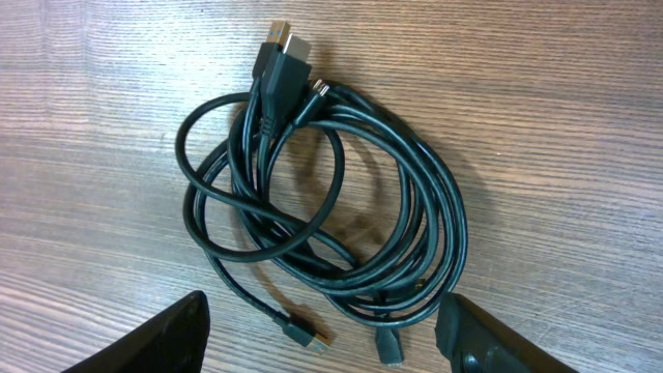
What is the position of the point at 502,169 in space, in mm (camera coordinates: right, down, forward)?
(96, -9, 184)

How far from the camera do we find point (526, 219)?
184 millimetres

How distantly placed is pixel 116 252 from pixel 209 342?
0.099 meters

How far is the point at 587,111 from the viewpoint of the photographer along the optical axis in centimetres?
17.0

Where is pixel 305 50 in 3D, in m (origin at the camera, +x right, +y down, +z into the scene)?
(-0.012, -0.068, 0.169)

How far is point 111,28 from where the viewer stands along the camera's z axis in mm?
231

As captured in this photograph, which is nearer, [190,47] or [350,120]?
[350,120]

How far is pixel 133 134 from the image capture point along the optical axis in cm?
23.8

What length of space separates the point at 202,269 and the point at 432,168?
0.173 meters

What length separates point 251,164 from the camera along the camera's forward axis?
0.187 m

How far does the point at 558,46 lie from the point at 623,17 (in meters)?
0.029

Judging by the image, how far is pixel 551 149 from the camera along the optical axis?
177 mm

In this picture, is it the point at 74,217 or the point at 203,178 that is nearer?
the point at 203,178

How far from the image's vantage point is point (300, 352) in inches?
8.99

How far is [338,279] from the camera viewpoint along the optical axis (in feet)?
0.594

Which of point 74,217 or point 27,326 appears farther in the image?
point 27,326

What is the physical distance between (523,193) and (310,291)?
0.141 metres

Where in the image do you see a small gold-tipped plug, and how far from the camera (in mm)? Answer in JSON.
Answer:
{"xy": [308, 334], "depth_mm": 217}

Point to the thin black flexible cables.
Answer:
[330,201]
